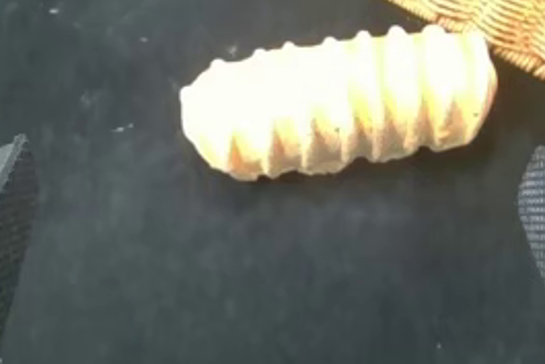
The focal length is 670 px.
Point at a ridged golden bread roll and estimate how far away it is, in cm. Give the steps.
Location: (299, 110)
Endpoints: (184, 127), (493, 79)
Size in pixels = √((493 - 184)² + (127 - 79)²) = 313 px
Actual size ≈ 13.9 cm
Depth = focal length · actual size / size in pixels = 670 · 13.9 / 313 = 29.8 cm
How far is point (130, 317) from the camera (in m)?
0.307
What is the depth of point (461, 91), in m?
0.290
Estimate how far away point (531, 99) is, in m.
0.317
